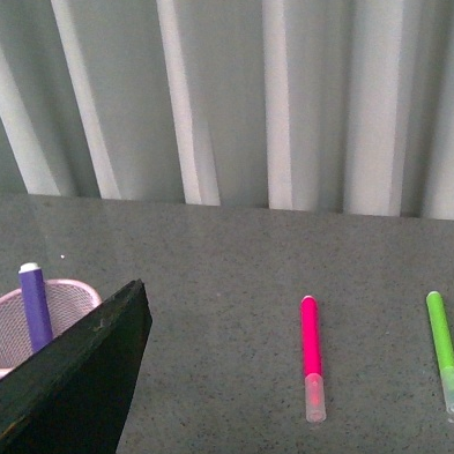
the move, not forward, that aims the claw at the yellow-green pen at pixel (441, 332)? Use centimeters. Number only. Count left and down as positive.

-13.1, 25.6

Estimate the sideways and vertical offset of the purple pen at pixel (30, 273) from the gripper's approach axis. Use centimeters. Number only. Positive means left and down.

19.8, 14.7

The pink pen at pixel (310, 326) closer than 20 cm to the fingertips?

Nope

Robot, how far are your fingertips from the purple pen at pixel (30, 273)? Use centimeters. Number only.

30.6

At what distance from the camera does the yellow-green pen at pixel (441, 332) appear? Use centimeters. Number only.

42.6

